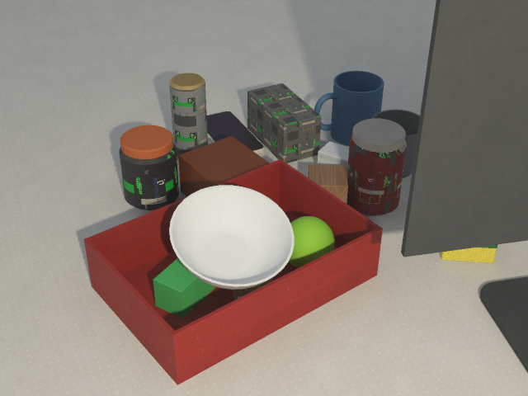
Weighing the bowl located at (x=231, y=237) against the box located at (x=284, y=123) for camera distance, the nearer is the bowl.
Along the camera's viewing axis, the can located at (x=188, y=112) is one hundred thirteen centimetres out.
Between pixel (x=148, y=187) and pixel (x=226, y=115), the lens is nearest to pixel (x=148, y=187).
From the lens, pixel (x=245, y=132) is about one hundred twenty-six centimetres away.
